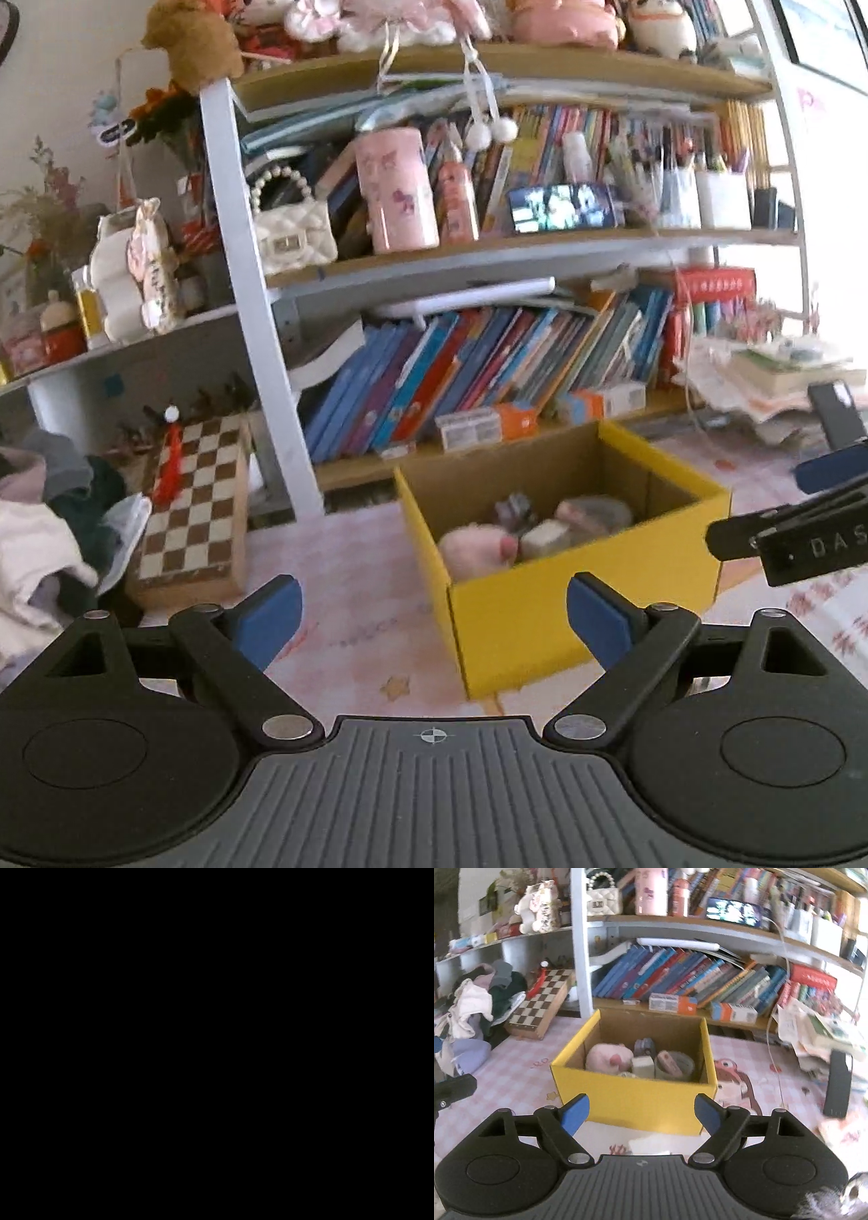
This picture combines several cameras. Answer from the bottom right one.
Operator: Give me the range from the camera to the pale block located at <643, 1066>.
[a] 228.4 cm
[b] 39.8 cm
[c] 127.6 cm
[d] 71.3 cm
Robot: b
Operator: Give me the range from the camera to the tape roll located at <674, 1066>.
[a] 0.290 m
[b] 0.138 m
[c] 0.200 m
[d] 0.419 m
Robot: d
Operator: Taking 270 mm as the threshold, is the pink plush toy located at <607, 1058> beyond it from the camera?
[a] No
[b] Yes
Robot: b
